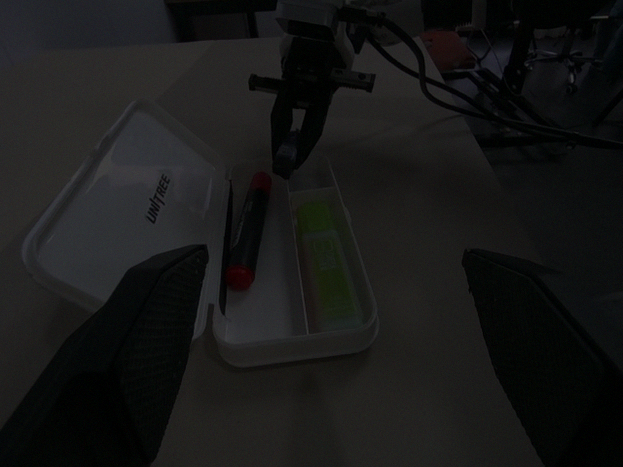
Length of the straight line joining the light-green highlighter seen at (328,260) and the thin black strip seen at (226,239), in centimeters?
7.7 cm

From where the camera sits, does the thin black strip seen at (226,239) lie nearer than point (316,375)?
Nope

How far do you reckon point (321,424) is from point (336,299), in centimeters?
6.2 cm

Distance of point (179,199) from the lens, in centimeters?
25.3 cm

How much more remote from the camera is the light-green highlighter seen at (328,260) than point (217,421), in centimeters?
5.4 cm

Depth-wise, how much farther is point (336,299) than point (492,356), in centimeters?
11.9 cm

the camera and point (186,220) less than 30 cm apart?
Yep

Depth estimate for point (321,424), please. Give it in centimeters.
17.5 cm

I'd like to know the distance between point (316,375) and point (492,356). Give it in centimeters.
12.1 cm

